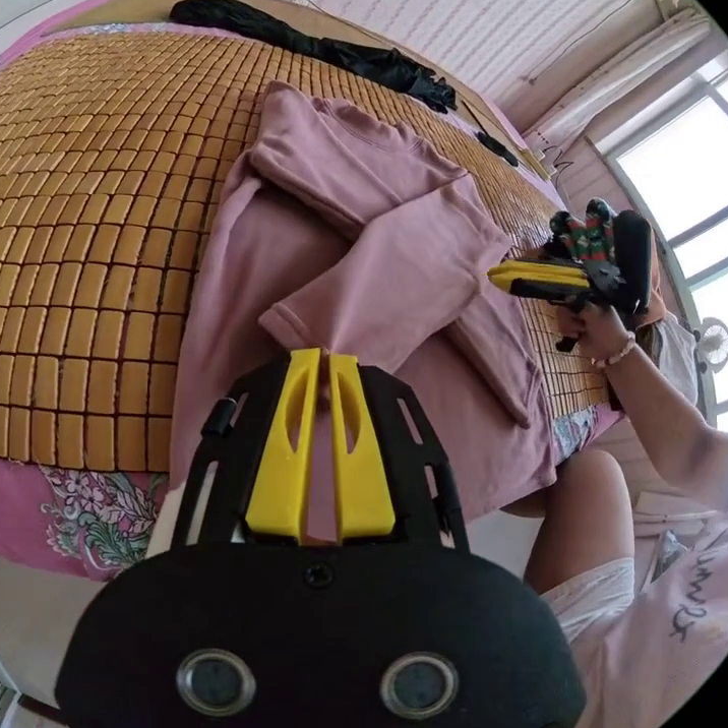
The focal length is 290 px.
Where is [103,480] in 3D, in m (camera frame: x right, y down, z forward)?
(-0.184, 0.088, 0.141)

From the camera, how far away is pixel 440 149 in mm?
545

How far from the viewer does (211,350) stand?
0.637 feet

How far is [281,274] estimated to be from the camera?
24.3cm

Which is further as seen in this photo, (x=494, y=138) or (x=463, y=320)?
(x=494, y=138)

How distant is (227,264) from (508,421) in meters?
0.385

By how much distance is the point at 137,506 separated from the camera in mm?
151

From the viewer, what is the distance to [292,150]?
0.838 ft

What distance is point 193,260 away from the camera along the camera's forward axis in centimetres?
21.0

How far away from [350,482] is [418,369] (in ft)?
0.798

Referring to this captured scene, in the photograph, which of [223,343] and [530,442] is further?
[530,442]

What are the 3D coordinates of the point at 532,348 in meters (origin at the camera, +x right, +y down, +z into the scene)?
(0.281, -0.024, 0.436)

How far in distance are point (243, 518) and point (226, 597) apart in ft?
0.073

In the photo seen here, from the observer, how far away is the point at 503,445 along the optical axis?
354 mm

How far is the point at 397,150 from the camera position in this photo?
1.371 feet

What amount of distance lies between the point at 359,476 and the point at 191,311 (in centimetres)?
18.7

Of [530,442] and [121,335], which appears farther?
[530,442]

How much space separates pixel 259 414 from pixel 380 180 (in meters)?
0.385

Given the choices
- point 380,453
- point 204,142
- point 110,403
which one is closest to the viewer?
point 380,453

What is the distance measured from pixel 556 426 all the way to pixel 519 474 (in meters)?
0.178

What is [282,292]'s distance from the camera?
23.9 centimetres

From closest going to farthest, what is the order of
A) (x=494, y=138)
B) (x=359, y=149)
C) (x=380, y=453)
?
1. (x=380, y=453)
2. (x=359, y=149)
3. (x=494, y=138)

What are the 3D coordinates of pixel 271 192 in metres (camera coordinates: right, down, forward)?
(-0.093, -0.180, 0.258)
